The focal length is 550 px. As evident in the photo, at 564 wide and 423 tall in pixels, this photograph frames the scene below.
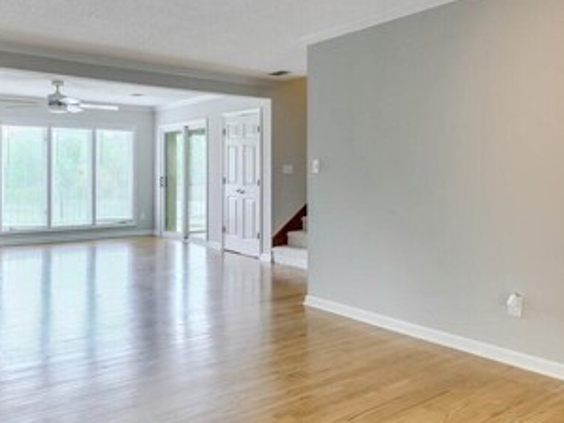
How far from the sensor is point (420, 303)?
4.12m

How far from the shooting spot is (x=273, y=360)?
3687mm

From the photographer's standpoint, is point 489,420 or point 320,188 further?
point 320,188

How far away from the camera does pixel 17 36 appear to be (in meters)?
5.10

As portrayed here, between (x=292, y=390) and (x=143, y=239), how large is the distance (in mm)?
7424

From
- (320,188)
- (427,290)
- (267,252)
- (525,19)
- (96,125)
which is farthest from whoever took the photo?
(96,125)

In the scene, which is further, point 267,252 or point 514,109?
point 267,252

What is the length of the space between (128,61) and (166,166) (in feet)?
15.0

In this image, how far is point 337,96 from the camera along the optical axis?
4763mm

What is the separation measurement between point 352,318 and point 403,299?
1.95ft

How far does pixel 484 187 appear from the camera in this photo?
11.9 feet

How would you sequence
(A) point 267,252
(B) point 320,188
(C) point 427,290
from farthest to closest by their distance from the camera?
(A) point 267,252, (B) point 320,188, (C) point 427,290

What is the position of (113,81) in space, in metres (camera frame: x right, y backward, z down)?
(-1.84, -6.16, -1.45)

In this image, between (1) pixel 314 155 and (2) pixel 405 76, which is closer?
(2) pixel 405 76

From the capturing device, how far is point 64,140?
9876 millimetres

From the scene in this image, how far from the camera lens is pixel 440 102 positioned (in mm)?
3864

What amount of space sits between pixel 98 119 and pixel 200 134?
6.28 ft

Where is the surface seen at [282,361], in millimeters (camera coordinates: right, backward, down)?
(18, -3648, 969)

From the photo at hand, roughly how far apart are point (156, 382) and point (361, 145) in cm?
241

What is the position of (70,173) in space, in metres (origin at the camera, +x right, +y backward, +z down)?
(-3.70, -9.98, -0.69)

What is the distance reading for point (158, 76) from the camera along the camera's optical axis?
20.9ft

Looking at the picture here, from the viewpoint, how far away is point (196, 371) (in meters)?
3.51

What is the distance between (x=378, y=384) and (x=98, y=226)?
806 centimetres
